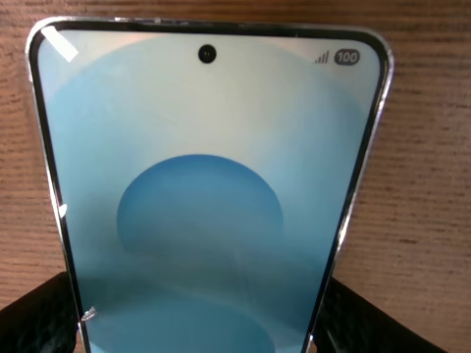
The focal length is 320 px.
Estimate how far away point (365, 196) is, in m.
0.084
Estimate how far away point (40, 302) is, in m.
0.075
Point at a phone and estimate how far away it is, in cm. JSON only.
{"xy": [209, 118], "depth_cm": 6.6}
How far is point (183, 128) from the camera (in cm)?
6.7
